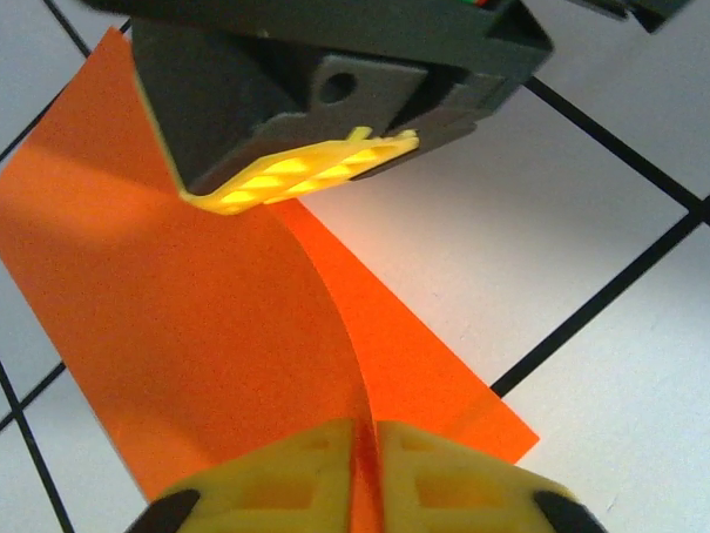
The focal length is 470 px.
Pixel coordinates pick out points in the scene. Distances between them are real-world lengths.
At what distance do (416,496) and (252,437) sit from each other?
0.081m

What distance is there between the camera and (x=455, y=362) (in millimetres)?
122

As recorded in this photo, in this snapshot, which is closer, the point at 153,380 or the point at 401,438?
the point at 401,438

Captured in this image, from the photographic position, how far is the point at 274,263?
0.140 metres

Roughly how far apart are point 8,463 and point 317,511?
0.159m

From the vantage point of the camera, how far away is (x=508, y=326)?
120 millimetres

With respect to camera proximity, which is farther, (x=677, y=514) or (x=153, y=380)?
(x=153, y=380)

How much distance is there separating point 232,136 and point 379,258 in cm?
7.1

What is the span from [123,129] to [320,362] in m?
0.115

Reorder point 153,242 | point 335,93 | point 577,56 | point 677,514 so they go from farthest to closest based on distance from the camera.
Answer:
1. point 153,242
2. point 577,56
3. point 677,514
4. point 335,93

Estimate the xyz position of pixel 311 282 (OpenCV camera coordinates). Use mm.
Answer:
(-13, 5, 134)

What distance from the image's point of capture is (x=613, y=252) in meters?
0.116

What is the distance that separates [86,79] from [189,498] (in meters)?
0.174

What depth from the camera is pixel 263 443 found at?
5.19 inches

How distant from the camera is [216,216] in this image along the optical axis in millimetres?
150

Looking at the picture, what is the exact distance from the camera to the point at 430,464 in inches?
2.82

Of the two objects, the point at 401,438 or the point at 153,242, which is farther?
the point at 153,242

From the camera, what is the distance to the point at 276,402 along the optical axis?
13.3 cm

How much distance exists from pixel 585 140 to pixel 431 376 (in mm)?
76

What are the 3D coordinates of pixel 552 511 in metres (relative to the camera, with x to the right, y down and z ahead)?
(0.026, 0.032, 0.059)

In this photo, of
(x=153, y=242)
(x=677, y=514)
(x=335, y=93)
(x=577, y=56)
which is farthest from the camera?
(x=153, y=242)

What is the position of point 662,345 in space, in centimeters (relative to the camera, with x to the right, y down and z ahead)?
(7.3, 1.9, 10.8)

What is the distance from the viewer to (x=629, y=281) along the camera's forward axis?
114 millimetres
